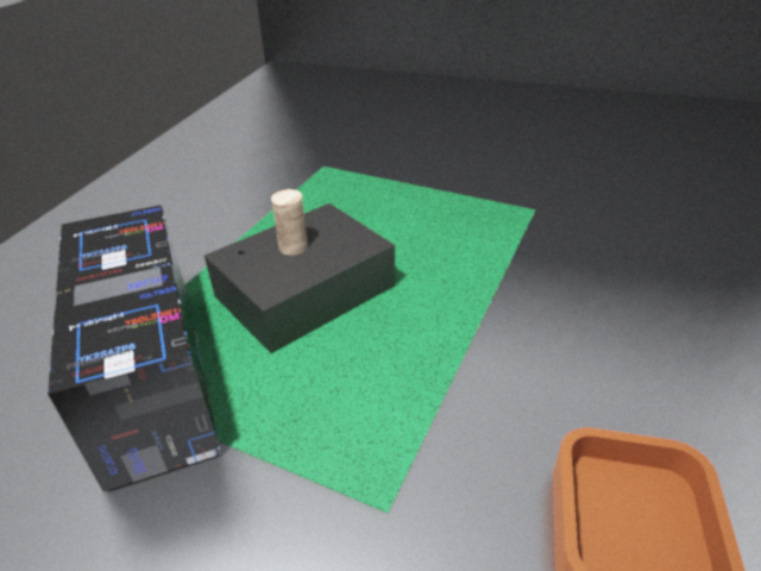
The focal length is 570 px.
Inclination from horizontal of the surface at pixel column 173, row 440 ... 90 degrees
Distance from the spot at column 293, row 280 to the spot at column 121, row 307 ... 12.6 centimeters
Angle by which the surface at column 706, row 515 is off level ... 90 degrees
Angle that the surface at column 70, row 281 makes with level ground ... 0 degrees
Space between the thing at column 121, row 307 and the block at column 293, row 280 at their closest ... 2.0 centimeters
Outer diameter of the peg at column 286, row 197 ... 2.3 centimeters
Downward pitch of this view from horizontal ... 38 degrees
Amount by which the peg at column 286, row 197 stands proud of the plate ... 4.5 centimeters
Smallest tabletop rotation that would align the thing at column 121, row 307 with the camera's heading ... 21 degrees
